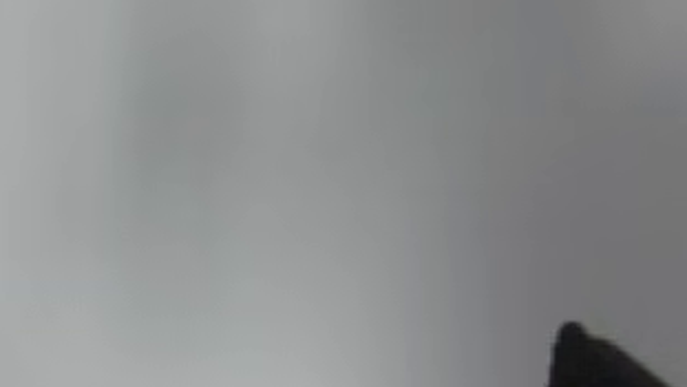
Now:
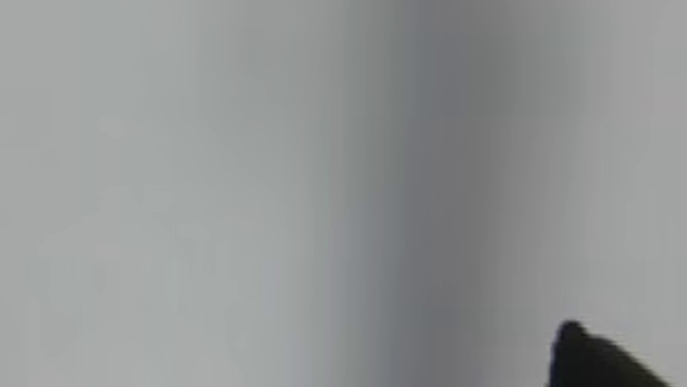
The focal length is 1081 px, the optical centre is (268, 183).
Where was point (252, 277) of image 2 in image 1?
out of view
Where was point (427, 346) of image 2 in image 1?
out of view
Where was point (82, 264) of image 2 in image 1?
out of view
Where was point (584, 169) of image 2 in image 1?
out of view
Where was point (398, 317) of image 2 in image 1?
out of view
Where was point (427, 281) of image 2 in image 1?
out of view
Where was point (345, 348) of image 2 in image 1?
out of view
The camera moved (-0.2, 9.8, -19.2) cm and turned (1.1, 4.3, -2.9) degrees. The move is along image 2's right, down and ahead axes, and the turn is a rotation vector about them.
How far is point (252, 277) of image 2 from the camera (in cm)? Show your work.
Match in image 1: out of view, so can't triangulate
Estimated depth: about 39.8 cm
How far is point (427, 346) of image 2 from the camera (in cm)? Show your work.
Match in image 1: out of view, so can't triangulate
Estimated depth: about 39.6 cm
